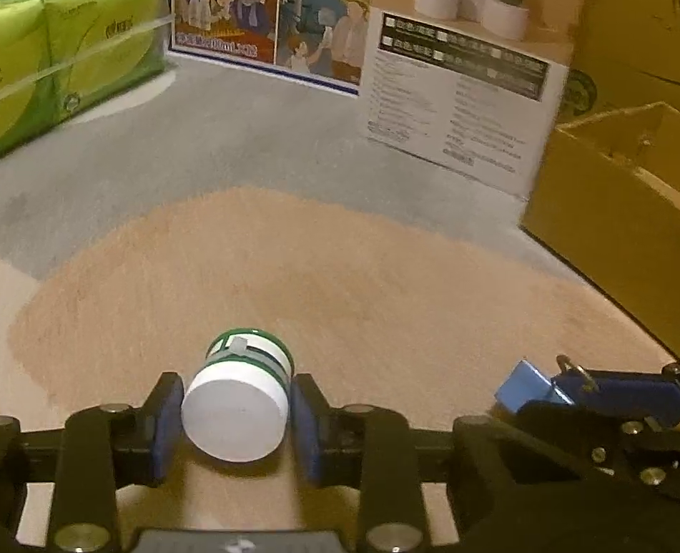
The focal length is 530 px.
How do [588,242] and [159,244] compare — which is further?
[588,242]

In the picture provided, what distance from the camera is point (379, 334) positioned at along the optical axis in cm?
22.3

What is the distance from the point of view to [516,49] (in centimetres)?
28.4

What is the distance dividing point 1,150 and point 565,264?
34.5 cm

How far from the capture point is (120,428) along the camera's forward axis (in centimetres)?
9.8

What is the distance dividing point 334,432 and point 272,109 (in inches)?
12.52

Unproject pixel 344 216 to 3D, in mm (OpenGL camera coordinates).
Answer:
(3, 32, -285)

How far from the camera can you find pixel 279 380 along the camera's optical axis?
14.4 centimetres

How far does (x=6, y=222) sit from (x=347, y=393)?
0.630 ft

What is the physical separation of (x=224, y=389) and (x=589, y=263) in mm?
218

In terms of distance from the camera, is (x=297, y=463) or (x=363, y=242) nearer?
(x=297, y=463)

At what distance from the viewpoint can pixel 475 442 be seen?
9.3 cm

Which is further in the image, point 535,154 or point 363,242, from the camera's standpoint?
point 535,154

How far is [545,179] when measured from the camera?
10.88 inches

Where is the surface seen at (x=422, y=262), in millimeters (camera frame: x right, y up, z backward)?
(41, 7, -264)

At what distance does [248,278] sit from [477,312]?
0.349ft

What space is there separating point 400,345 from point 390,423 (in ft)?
0.390

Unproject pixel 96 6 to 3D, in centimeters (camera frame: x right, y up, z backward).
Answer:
(-16.3, 19.0, -30.8)

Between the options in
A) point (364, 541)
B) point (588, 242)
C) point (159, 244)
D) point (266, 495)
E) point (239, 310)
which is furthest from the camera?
point (588, 242)

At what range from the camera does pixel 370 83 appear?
33.9cm

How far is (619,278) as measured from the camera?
255 millimetres

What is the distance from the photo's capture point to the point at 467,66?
0.303 metres

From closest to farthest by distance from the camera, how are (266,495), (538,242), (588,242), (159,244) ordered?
1. (266,495)
2. (159,244)
3. (588,242)
4. (538,242)
